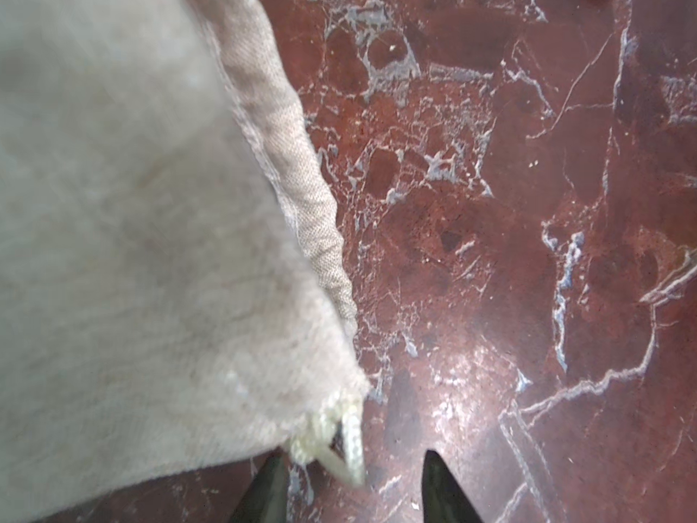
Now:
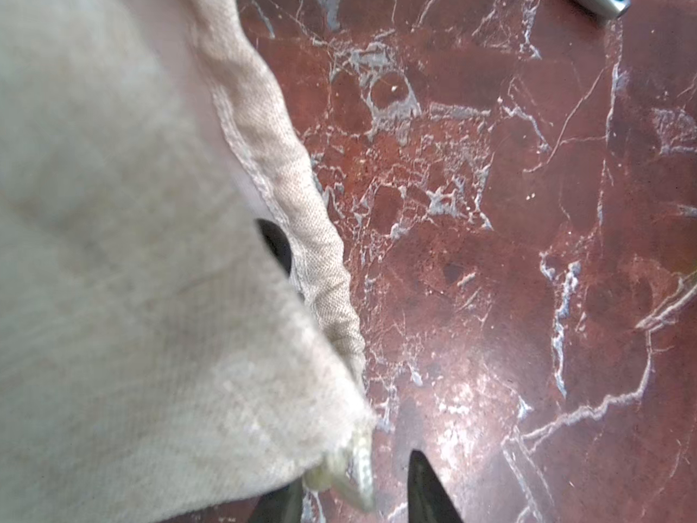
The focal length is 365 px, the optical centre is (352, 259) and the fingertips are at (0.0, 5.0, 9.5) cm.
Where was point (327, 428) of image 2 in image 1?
[311, 381]
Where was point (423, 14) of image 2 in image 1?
out of view
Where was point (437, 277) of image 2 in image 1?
[435, 245]
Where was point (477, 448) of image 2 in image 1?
[473, 422]
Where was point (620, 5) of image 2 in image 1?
out of view
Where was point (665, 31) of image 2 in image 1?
out of view
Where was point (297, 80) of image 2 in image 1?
[290, 36]
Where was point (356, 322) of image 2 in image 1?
[349, 288]
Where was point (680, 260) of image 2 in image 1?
[687, 233]
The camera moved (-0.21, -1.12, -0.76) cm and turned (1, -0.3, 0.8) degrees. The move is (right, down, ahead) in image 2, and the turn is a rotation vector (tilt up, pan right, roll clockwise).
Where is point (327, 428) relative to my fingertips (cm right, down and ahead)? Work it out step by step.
Match in image 1: (311, 381)
Lens distortion: small
Without the rotation = (311, 381) rotated by (-1, 0.3, -0.8) degrees = (314, 389)
Disparity in y = 389 - 428 = -39 px
Pixels from centre = 389 - 259 = 130 px
Depth = (focal length * move down - pixels from centre * move ahead) / disparity = (365 * (-1.12) - 130 * (-0.76)) / (-39) = (-408.8 - (-98.8)) / (-39) = -310 / (-39) = 7.9 cm
Right of the camera: about -0.5 cm
Down from the camera: about 3.4 cm
Offset = (right, down, depth) - fingertips = (-0.5, 3.4, 7.9) - (0.0, 5.0, 9.5) = (-0.5, -1.6, -1.6) cm
If I closed now, would that point be between the fingertips? no
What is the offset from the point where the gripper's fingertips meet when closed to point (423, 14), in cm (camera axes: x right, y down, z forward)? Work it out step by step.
Match in image 1: out of view, so can't triangulate
Depth by eye: about 18.9 cm
Right of the camera: about 3.6 cm
Down from the camera: about -11.9 cm
Offset = (right, down, depth) - fingertips = (3.6, -11.9, 18.9) - (0.0, 5.0, 9.5) = (3.6, -16.9, 9.4) cm
If I closed now, would that point be between the fingertips? no
